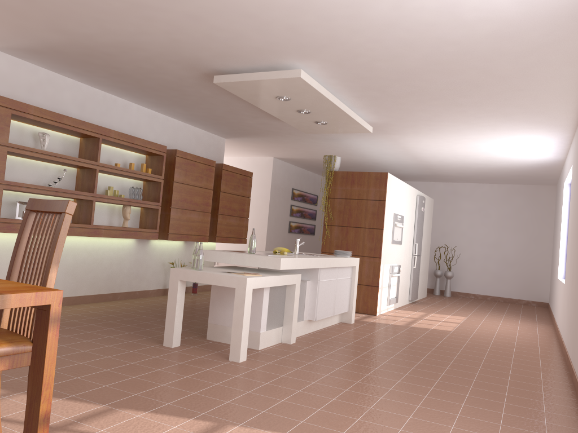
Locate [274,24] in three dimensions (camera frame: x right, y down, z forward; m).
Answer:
(-0.11, -1.38, 3.60)

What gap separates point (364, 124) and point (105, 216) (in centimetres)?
325

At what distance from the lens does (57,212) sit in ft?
6.90

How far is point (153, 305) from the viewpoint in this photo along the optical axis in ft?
20.2

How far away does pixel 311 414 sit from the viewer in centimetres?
283

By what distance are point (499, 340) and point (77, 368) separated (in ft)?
15.0

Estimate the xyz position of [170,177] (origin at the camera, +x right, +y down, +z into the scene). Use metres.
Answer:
(-1.55, -0.51, 6.58)

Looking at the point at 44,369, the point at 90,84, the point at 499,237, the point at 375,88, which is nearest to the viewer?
the point at 44,369

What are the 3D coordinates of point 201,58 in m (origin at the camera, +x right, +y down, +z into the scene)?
(-0.78, -1.41, 4.46)

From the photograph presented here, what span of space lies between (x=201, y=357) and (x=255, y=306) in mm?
666

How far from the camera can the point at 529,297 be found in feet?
33.9

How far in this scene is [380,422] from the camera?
2.79 m

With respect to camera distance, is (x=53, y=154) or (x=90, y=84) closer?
(x=53, y=154)

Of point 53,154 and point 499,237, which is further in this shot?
point 499,237

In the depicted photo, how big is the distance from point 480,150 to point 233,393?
576 centimetres

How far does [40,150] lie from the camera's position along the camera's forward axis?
477cm

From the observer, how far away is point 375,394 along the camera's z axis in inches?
130

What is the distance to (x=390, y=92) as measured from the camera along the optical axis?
195 inches

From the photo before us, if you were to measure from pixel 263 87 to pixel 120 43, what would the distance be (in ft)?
4.27

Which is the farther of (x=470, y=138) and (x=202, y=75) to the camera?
(x=470, y=138)

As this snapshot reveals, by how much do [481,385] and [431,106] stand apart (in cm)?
290

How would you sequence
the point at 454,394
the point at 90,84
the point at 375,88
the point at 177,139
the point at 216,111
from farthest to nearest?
the point at 177,139
the point at 216,111
the point at 90,84
the point at 375,88
the point at 454,394

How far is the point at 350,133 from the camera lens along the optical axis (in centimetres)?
699
